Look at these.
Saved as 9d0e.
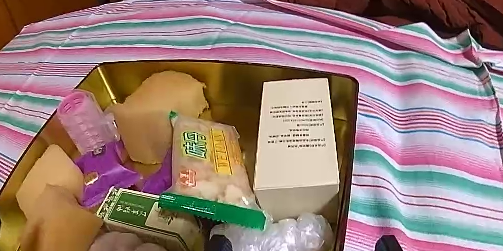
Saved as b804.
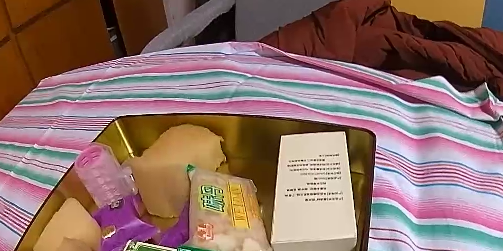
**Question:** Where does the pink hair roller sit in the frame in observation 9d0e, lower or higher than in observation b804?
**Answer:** higher

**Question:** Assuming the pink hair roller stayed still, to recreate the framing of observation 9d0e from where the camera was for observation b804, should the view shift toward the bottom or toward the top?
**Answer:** toward the bottom

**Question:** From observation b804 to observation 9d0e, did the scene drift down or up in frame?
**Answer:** up

